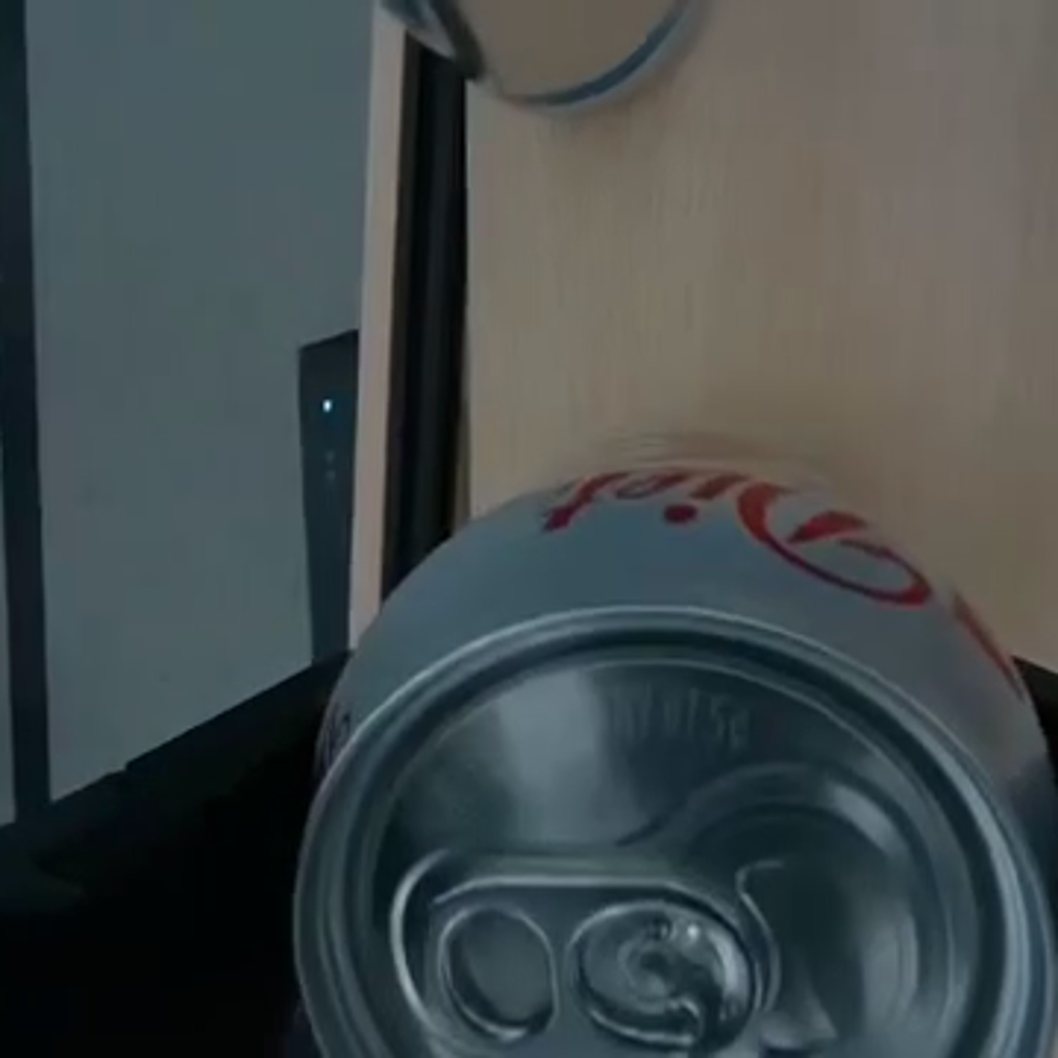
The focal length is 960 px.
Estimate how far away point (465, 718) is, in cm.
7.7
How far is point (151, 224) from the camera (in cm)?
126.5
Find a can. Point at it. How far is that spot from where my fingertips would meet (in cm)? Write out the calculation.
Where the fingertips would meet: pixel (688, 704), depth: about 11.0 cm
Can: pixel (689, 824), depth: about 7.5 cm
Ahead = object depth - fingertip depth = 7.5 - 11.0 = -3.5 cm
Right of the fingertips: about -0.3 cm
Down from the fingertips: about 0.4 cm
Straight-line distance = sqrt(ahead^2 + right^2 + down^2) = sqrt((-3.5)^2 + (-0.3)^2 + 0.4^2) = 3.5 cm
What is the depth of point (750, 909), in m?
0.075
